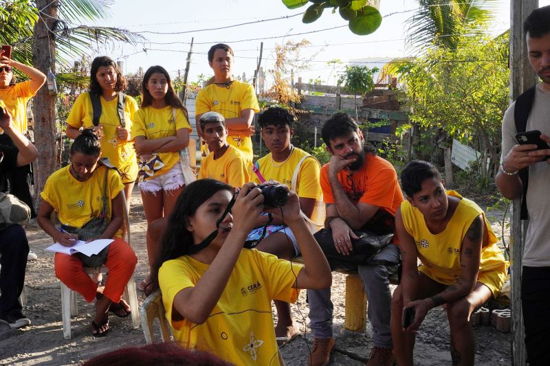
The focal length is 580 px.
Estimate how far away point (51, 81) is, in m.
7.609
